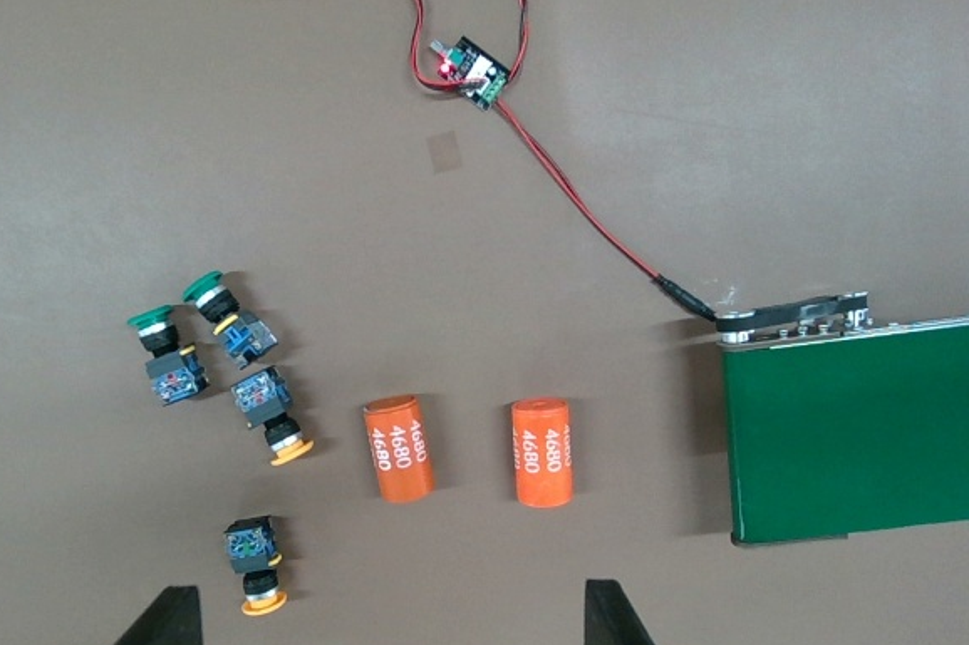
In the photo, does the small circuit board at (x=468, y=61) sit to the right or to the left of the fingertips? Right
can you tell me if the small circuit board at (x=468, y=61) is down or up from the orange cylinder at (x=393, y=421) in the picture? Up
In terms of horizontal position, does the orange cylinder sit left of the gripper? Yes
